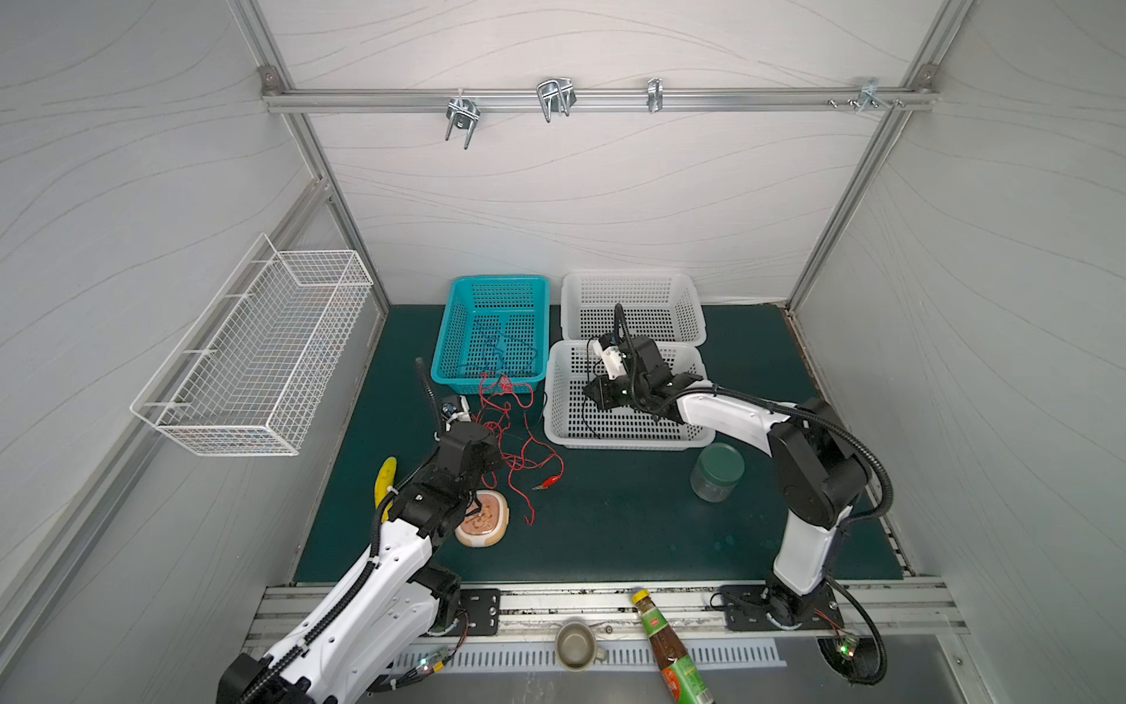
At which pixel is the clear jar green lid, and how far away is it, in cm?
(717, 471), 81.5 cm
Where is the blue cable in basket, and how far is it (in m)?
(508, 351), 1.134 m
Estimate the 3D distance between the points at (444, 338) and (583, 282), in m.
0.41
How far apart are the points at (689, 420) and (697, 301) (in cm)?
52.6
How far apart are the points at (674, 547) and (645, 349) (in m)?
0.40
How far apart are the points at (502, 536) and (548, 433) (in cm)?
21.1
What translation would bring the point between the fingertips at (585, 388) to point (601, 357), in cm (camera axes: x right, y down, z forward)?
3.0, -6.9, -6.9
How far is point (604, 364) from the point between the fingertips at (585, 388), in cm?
10.3
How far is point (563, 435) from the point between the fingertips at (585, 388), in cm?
12.5
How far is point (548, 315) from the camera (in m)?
1.08
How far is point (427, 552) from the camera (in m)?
0.54
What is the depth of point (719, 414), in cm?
61.7
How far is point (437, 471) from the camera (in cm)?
61.0
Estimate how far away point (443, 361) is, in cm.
101.5
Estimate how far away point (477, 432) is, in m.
0.63
